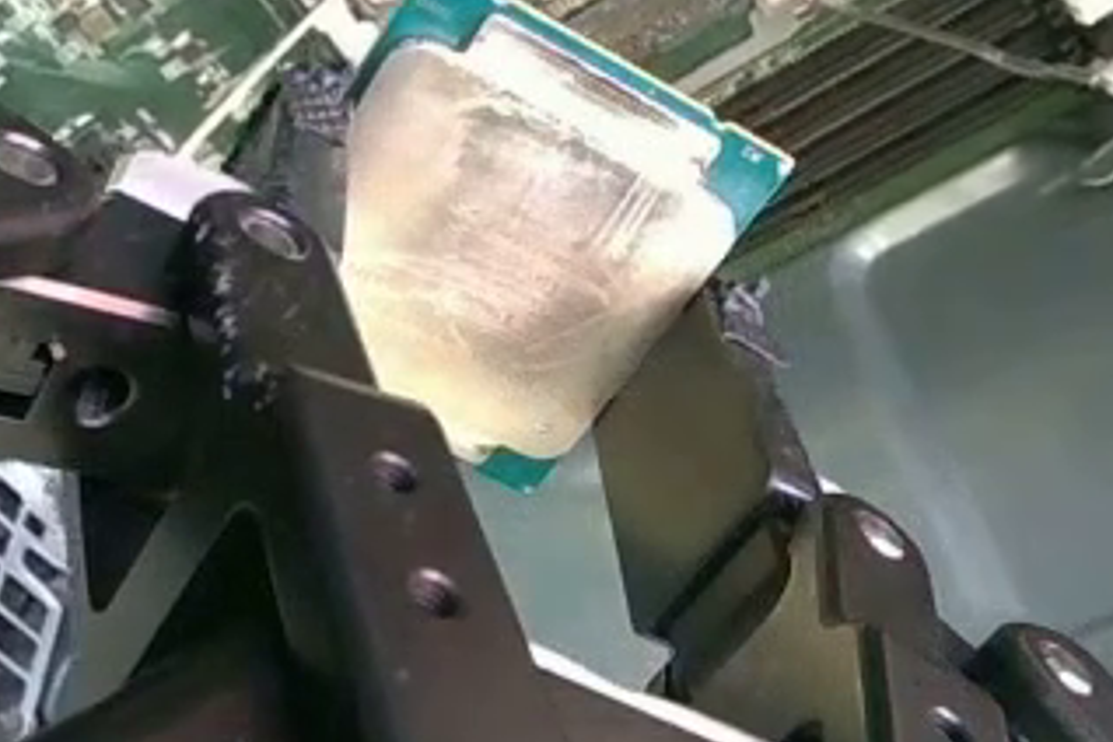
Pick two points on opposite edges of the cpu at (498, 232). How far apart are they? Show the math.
Physical span ≈ 4.0 cm
Edge pixels: (345, 143), (663, 328)
Span in the image = √((663 − 345)² + (328 − 143)²) = 368 px
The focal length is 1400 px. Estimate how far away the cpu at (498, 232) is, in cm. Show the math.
Depth = focal length × physical span ÷ span in the image = 1400 × 4.0 ÷ 368 = 15.2 cm
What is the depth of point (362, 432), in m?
0.089
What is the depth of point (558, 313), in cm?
15.1
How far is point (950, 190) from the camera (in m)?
0.323
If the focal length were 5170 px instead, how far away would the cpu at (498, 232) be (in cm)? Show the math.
Depth = focal length × physical span ÷ span in the image = 5170 × 4.0 ÷ 368 = 56.2 cm
